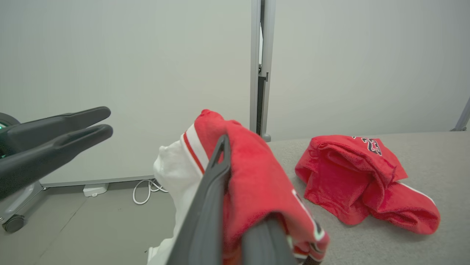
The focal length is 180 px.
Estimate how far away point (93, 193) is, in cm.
80.4
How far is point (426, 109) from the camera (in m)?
0.82
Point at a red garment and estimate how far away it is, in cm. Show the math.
Pixel: (350, 170)
Edge pixels: (364, 218), (374, 138)
Size in the image = sqrt((374 - 364)^2 + (218 - 138)^2) = 81 px
Real size ≈ 11.6 cm
Depth = focal length * real size / size in the image = 180 * 11.6 / 81 = 25.8 cm
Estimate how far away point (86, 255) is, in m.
0.56
